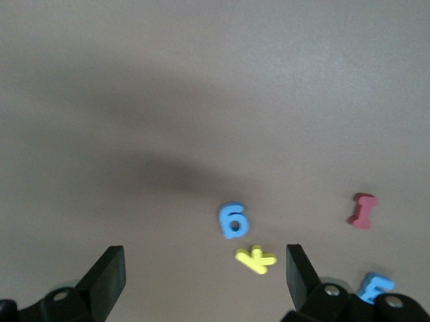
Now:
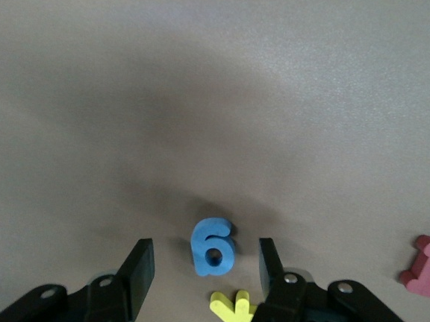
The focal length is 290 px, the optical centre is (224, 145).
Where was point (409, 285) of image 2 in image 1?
[354, 223]
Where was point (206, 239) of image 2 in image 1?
[228, 215]
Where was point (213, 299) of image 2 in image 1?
[237, 252]
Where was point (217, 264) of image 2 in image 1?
[237, 230]
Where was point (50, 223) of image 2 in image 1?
[128, 221]
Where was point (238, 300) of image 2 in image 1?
[253, 250]
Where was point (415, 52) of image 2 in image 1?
[335, 88]
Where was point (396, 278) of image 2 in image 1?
[346, 221]
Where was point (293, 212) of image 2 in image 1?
[279, 191]
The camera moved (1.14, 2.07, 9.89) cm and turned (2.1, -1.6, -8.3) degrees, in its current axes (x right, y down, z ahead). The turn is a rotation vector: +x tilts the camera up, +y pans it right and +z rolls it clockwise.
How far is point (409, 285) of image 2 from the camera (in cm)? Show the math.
Match in image 1: (354, 223)
Lens distortion: small
Without the rotation = (354, 223) rotated by (-2.1, 1.6, 8.3) degrees = (352, 255)
Parallax in x = 352 − 409 = -57 px
Pixels from centre = 352 − 224 = 128 px
Depth = (focal length × move right − pixels from centre × move ahead) ÷ parallax = (290 × 1.14 − 128 × 9.89) ÷ (-57) = (330.6 − 1265.92) ÷ (-57) = -935.32 ÷ (-57) = 16.4 cm
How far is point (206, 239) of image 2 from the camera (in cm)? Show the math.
Match in image 1: (228, 215)
Lens distortion: small
Without the rotation = (228, 215) rotated by (-2.1, 1.6, 8.3) degrees = (225, 227)
Parallax in x = 225 − 206 = 19 px
Pixels from centre = 225 − 224 = 1 px
Depth = (focal length × move right − pixels from centre × move ahead) ÷ parallax = (290 × 1.14 − 1 × 9.89) ÷ 19 = (330.6 − 9.89) ÷ 19 = 320.71 ÷ 19 = 16.9 cm
